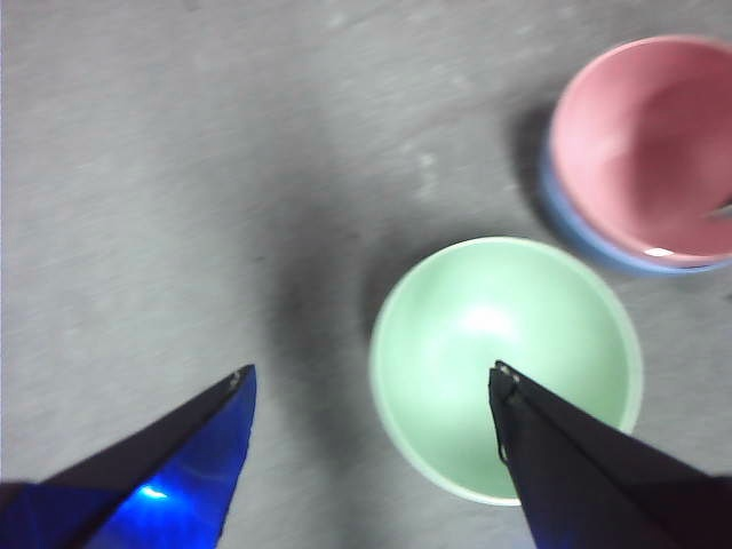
Q: Work out whether, in its camera frame, the gripper shifts up or down to point straight at the red bowl located at 647,149.
A: For the jaws to point directly at the red bowl located at 647,149, the camera frame direction is up.
Q: gripper pushed 57 cm where it points... still short of the red bowl located at 647,149? (yes/no)
A: No
Q: How far ahead of the fingertips is the green bowl located at 480,321, measured along the gripper's pointing direction (centimeters)?
A: Along the tool axis, the green bowl located at 480,321 sits beyond the tool tip by 21.9 cm.
Q: Side of the green bowl located at 480,321 with respect to the end effector: left or right?
A: From the hand's current position, the green bowl located at 480,321 is to the right.
Q: Find the left/right offset of the red bowl located at 647,149 relative to the tips of the gripper. (in centimeters)
A: The side offset from the fingertips to the red bowl located at 647,149 works out to 20.5 cm to the right.
